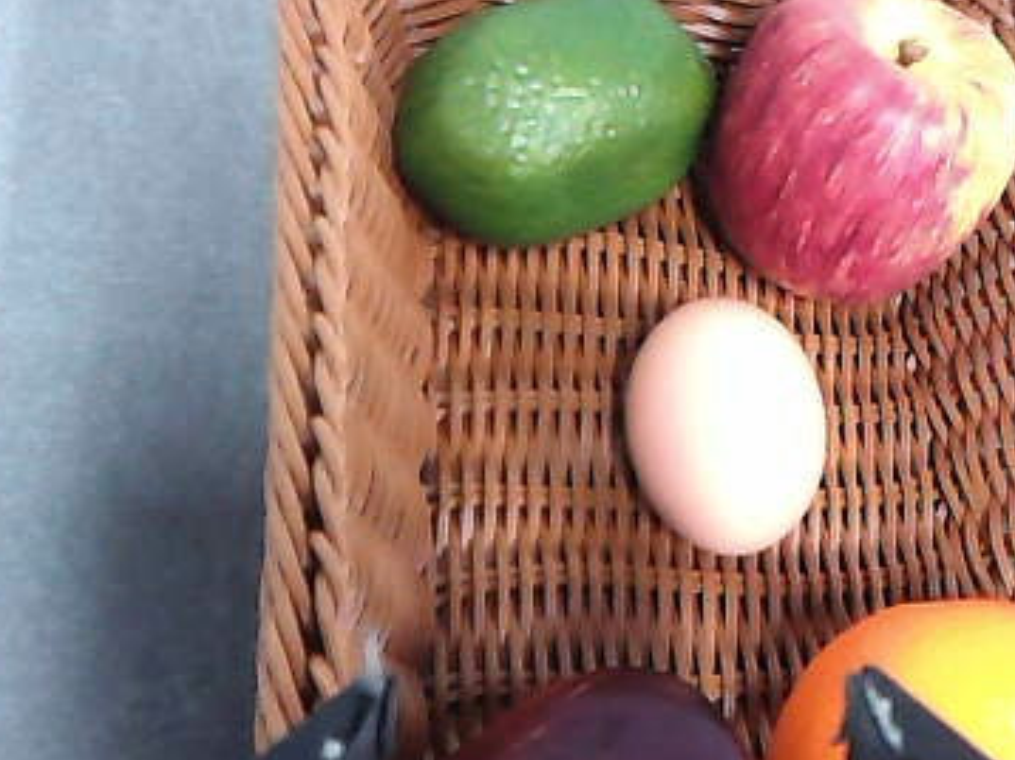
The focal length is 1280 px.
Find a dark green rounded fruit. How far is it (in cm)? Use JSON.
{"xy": [554, 112], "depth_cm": 27.8}
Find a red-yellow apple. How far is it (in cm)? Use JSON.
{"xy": [868, 134], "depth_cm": 28.2}
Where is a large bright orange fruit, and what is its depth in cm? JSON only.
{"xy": [1002, 670], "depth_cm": 23.5}
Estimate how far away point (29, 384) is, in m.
0.282
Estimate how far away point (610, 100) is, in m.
0.284
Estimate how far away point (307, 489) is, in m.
0.221
